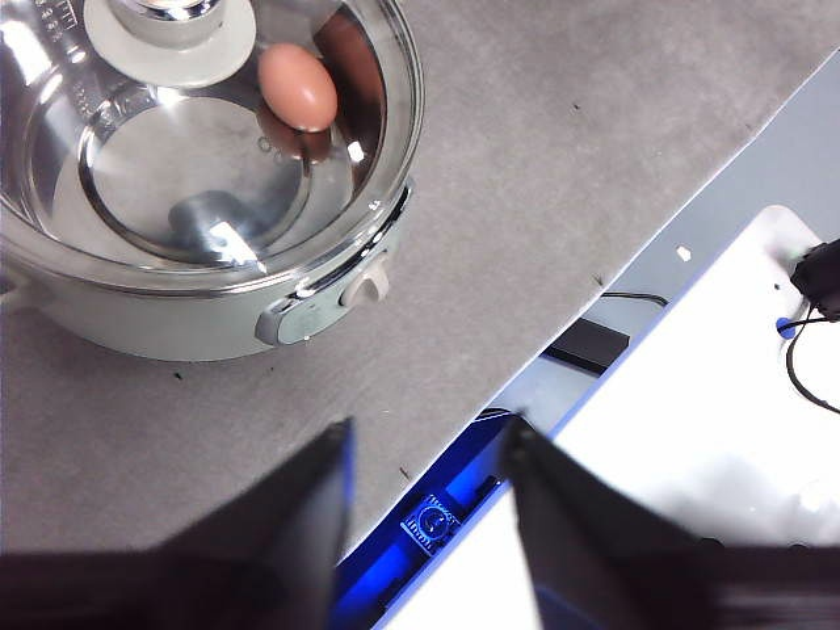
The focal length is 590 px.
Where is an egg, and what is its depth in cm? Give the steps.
Pixel: (295, 84)
Edge pixels: (266, 103), (327, 72)
Apparent span = √((327 - 266)² + (103 - 72)²) = 68 px
True span ≈ 4.3 cm
Depth = focal length · true span / apparent span = 590 · 4.3 / 68 = 37.3 cm
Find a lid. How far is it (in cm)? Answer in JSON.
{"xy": [145, 187], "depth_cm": 37.0}
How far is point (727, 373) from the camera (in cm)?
47.5
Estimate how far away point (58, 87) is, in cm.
32.8
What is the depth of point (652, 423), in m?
0.448
